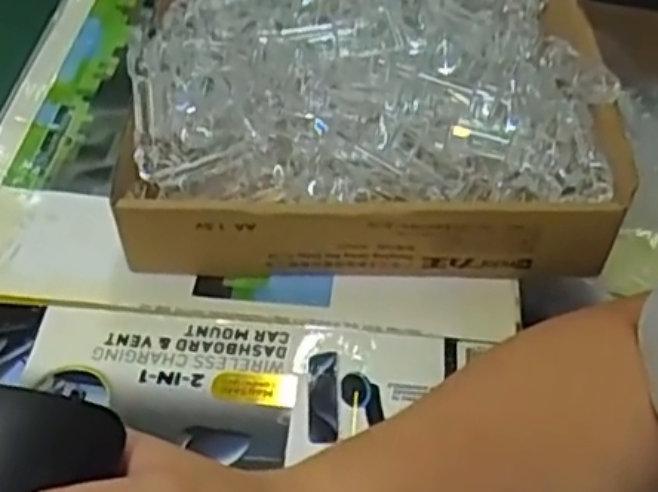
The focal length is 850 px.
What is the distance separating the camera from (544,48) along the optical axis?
556mm

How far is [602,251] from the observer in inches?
18.29

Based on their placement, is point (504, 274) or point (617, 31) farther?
point (617, 31)

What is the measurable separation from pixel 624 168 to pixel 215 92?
0.779 ft

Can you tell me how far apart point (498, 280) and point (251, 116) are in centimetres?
17.1

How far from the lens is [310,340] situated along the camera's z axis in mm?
456

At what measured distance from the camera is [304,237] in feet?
1.506

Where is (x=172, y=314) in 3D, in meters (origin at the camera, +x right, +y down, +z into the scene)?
(-0.085, 0.038, 0.468)

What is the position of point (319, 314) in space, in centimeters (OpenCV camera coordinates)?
(-0.5, 3.8, 46.6)

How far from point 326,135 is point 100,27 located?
0.267 meters

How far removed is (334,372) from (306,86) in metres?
0.164

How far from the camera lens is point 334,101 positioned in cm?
47.9

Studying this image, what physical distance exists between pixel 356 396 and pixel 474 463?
0.103m

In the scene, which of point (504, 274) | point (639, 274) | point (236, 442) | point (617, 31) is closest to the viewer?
point (236, 442)

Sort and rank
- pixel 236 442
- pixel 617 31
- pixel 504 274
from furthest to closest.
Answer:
pixel 617 31, pixel 504 274, pixel 236 442

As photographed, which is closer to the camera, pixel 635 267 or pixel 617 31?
pixel 635 267

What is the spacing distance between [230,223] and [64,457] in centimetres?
22.3

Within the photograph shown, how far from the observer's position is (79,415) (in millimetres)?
247

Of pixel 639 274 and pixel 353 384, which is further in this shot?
pixel 639 274

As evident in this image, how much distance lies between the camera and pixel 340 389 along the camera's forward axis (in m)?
0.441

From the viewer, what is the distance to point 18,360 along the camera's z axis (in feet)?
1.469

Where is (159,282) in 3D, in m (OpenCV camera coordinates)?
(-0.095, 0.020, 0.480)

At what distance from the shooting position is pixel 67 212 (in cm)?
51.2
